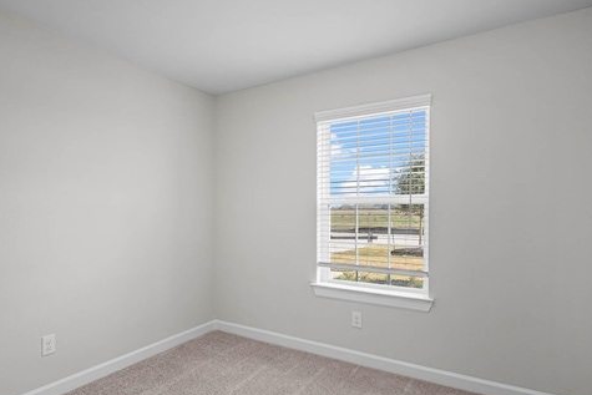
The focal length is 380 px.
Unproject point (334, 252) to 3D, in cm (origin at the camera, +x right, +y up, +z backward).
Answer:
(32, -48, -330)

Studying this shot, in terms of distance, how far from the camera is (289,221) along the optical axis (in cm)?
345

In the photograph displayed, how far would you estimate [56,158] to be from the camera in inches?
95.3

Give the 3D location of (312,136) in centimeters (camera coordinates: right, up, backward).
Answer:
(13, 53, -337)

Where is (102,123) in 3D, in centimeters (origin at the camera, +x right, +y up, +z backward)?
(-146, 55, -274)

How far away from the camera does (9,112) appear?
216 cm

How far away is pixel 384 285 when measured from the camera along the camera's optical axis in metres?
3.08

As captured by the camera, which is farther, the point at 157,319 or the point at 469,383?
the point at 157,319

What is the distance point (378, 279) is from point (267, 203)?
1.21 metres

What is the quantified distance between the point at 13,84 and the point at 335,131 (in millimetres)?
2365

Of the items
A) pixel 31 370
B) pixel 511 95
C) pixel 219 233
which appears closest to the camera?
pixel 31 370

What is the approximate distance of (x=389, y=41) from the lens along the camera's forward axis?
2.82 metres

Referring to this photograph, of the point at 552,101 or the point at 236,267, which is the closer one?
the point at 552,101

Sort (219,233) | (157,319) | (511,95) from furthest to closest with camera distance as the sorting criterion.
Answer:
(219,233), (157,319), (511,95)

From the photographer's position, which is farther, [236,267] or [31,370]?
[236,267]

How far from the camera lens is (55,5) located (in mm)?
2151

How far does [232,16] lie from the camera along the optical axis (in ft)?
7.82

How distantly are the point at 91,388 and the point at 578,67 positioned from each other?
148 inches

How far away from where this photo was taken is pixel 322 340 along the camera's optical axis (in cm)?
324

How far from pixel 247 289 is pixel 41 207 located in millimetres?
1974

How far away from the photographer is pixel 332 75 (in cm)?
329

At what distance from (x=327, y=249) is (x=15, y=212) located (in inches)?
92.5

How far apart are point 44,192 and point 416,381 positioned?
2.92 meters
